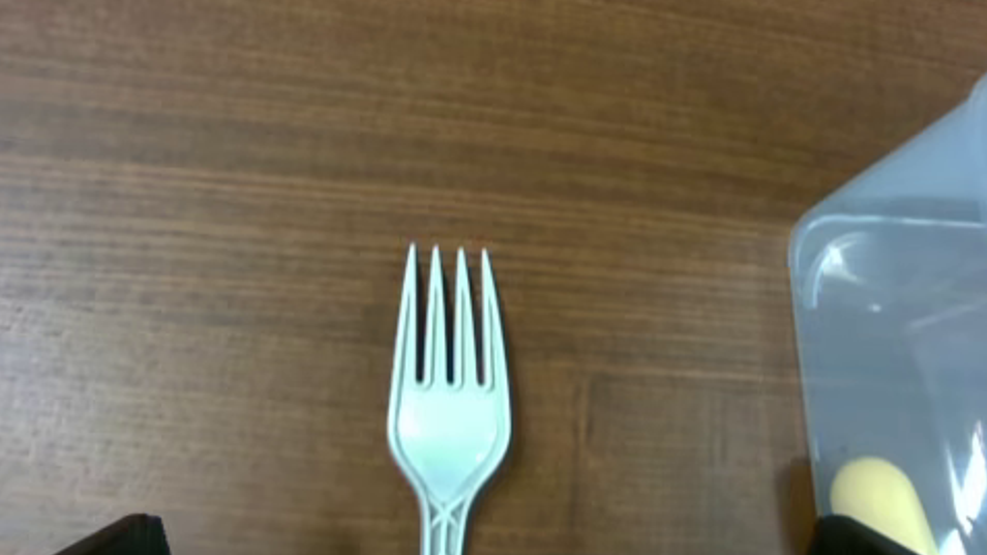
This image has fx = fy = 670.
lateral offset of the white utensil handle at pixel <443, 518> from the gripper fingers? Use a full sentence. Laterally, the white utensil handle at pixel <443, 518> lies away from the gripper tips by 0.4 in to the left.
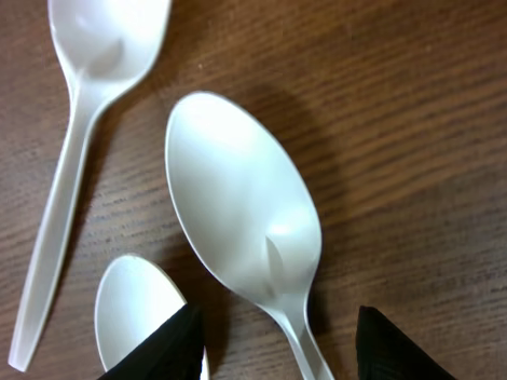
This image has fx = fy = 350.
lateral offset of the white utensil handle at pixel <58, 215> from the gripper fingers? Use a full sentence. Laterally, the white utensil handle at pixel <58, 215> lies away from the gripper tips by 3.0 in to the left.
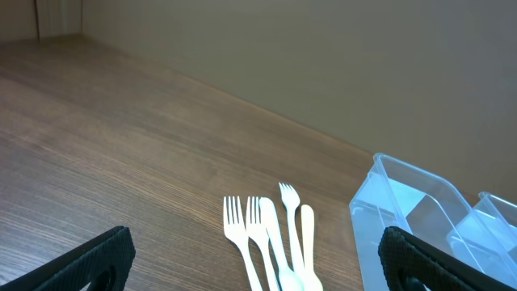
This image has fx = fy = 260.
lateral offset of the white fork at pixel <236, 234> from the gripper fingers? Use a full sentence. Laterally, the white fork at pixel <236, 234> lies away from the gripper tips by 1.0 in to the left.
